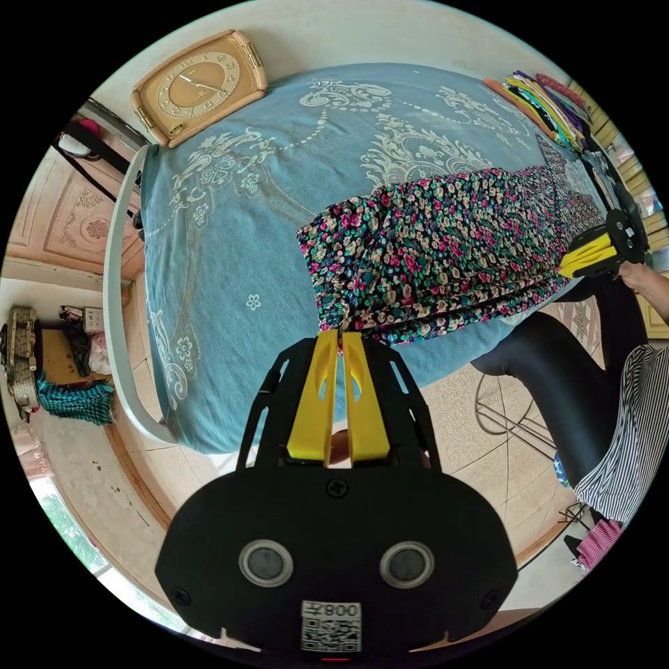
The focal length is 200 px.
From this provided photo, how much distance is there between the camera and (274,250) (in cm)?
25.2

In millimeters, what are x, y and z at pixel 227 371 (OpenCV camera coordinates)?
(-159, 44, 253)

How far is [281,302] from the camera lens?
0.250 meters

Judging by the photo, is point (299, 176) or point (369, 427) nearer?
point (369, 427)

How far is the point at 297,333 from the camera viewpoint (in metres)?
0.248

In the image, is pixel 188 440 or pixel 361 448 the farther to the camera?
pixel 188 440

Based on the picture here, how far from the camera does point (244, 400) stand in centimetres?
25.1

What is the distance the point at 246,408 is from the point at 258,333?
10.8cm

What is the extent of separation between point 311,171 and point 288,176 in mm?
39

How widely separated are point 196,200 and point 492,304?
0.528 m

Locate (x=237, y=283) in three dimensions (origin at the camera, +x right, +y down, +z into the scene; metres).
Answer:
(-0.146, -0.083, 0.255)

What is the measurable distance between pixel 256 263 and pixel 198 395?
0.722 ft

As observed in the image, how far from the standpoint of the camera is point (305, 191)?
250mm

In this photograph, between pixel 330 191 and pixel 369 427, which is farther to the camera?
pixel 330 191

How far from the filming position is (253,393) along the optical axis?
0.821 ft

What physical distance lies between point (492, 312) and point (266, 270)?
306 mm

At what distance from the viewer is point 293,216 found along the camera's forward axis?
251 millimetres

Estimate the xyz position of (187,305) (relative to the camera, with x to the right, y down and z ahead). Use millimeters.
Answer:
(-245, -57, 260)

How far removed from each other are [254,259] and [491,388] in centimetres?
105.3

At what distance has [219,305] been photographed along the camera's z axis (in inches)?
10.09

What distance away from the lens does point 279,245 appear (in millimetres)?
251
